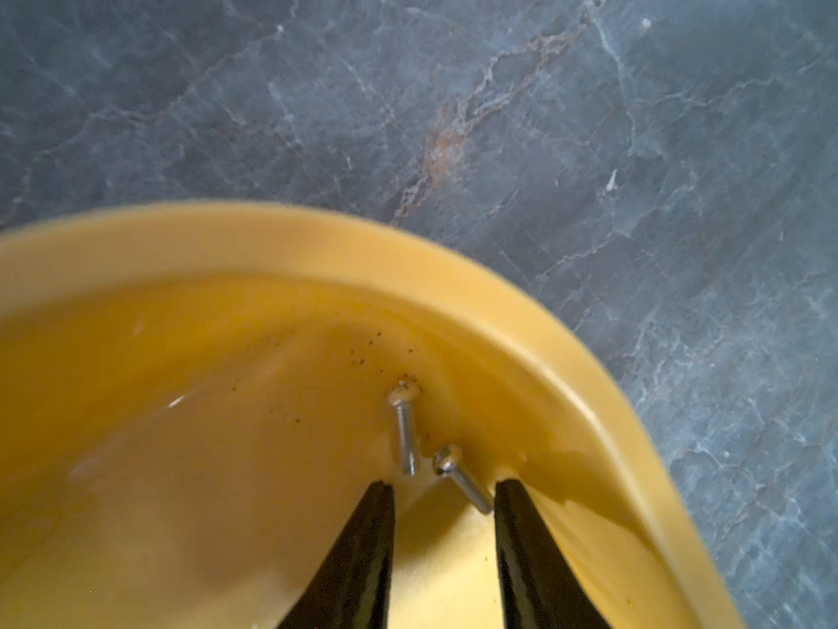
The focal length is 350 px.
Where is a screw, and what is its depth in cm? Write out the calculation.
Position in the image: (450, 466)
Edge pixels: (440, 449), (481, 512)
Apparent size = √((481 − 440)² + (512 − 449)²) = 75 px
Physical size ≈ 2.2 cm
Depth = focal length × physical size ÷ apparent size = 350 × 2.2 ÷ 75 = 10.3 cm
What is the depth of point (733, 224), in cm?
12.5
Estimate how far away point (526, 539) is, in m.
0.072
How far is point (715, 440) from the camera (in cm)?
12.8
